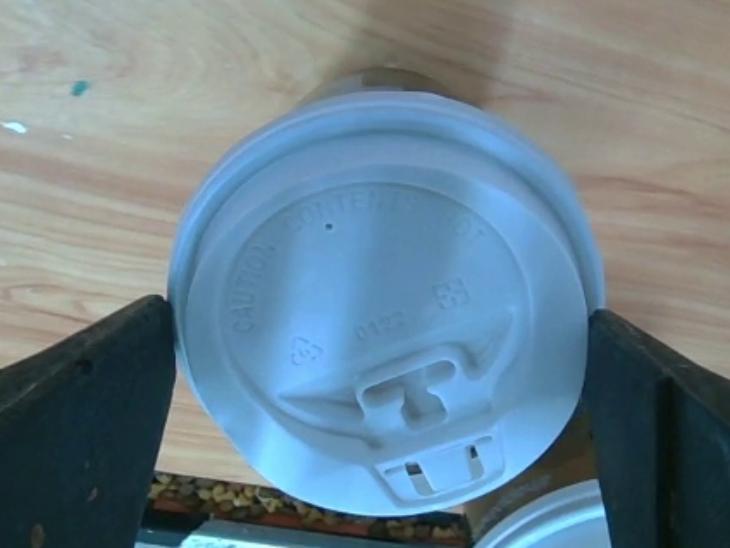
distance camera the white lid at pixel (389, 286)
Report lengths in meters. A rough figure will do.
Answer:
0.14 meters or so.
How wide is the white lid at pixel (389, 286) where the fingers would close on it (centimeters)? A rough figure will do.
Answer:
8 centimeters
